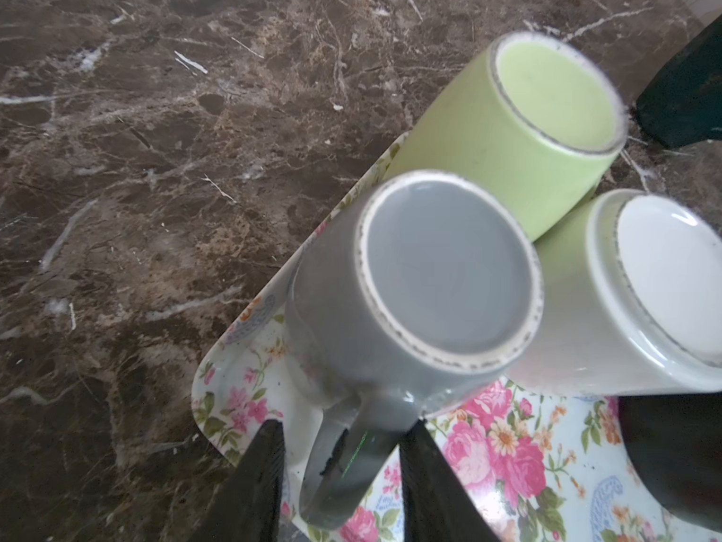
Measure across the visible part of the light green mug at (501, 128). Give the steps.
True size ≈ 6.7 cm
Edges: (444, 89), (591, 189)
Size in pixels = sqrt((591 - 444)^2 + (189 - 89)^2) = 178 px
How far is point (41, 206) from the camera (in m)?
0.166
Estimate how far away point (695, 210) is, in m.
0.280
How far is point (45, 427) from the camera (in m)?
0.136
